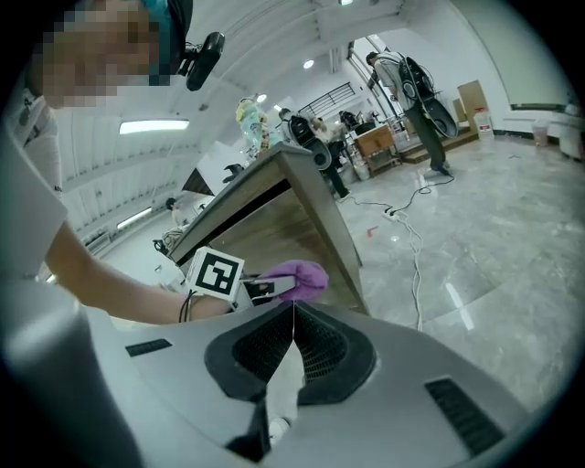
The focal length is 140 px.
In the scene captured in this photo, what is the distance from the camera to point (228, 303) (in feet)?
0.62

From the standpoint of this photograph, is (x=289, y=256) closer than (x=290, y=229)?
No

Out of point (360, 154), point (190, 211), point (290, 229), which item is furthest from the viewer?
point (190, 211)

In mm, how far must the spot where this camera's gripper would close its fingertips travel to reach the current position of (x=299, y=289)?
192

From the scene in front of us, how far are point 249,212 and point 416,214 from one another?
121.5 cm

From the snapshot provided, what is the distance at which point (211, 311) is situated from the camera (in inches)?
7.24

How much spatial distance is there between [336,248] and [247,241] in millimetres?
252

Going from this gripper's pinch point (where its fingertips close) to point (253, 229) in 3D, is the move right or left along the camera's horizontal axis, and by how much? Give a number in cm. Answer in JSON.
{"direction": "left", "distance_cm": 10.3}

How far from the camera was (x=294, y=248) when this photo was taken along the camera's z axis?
1.196ft

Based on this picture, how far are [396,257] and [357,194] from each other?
4.763 ft

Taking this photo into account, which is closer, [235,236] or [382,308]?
[235,236]

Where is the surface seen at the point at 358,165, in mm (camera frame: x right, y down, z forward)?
(1194, -1264, 2275)

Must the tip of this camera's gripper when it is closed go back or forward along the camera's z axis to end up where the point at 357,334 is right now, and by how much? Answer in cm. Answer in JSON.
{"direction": "back", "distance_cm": 4.7}

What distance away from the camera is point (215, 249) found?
1.484 feet

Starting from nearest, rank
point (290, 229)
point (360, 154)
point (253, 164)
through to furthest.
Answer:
point (253, 164), point (290, 229), point (360, 154)

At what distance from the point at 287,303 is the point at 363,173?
2.79m

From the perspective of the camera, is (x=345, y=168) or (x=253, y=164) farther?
(x=345, y=168)

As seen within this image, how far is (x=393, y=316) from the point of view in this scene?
1.589ft

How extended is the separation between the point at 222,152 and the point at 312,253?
4.00m

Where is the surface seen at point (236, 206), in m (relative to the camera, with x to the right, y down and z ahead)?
(-0.148, -0.072, 0.335)

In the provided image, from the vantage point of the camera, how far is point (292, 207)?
306 mm

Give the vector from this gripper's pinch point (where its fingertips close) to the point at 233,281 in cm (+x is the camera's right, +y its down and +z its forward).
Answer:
(-8.2, 1.7, 8.1)

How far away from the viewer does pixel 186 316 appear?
0.17 metres

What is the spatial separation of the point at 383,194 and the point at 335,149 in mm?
1538

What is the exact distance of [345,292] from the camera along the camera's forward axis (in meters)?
0.41

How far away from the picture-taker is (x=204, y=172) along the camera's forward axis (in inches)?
131.09

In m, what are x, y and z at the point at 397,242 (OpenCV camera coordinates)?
(0.695, 0.058, 0.809)
